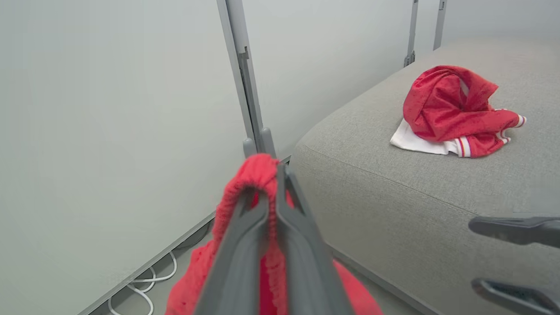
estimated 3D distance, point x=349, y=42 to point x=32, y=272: 1165 millimeters
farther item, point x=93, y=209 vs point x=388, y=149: point x=93, y=209
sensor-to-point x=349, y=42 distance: 1070 millimeters
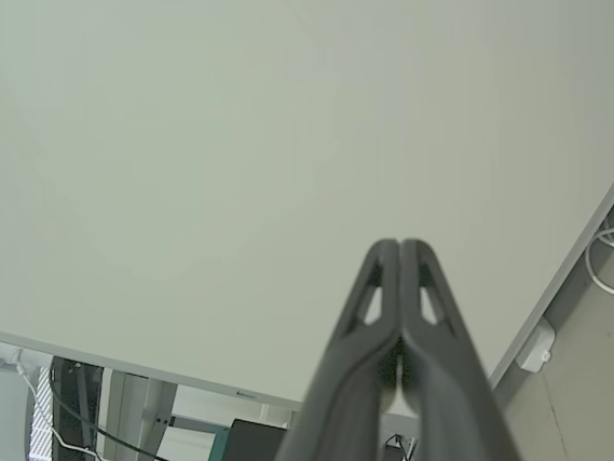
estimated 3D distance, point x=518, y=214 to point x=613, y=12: 304 millimeters
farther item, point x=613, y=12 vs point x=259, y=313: point x=259, y=313
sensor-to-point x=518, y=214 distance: 759 millimeters
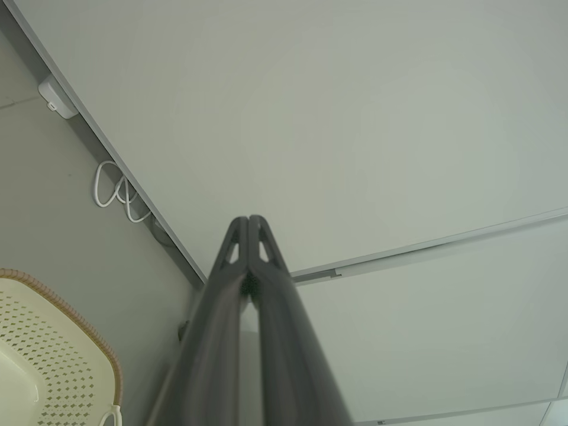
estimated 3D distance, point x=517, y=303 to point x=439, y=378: 507 millimeters
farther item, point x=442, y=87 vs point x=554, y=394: point x=554, y=394
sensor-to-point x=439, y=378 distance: 1287 millimeters
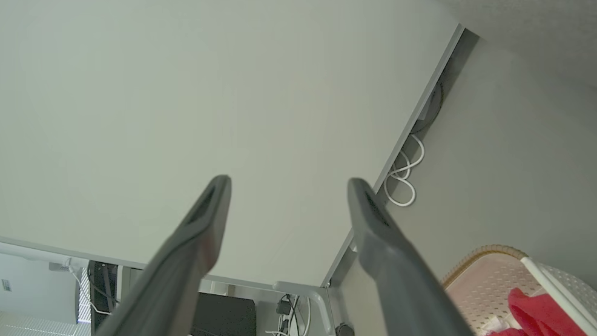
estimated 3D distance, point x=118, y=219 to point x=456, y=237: 873 millimeters
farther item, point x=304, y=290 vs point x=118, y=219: point x=304, y=290
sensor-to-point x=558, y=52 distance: 259 millimeters
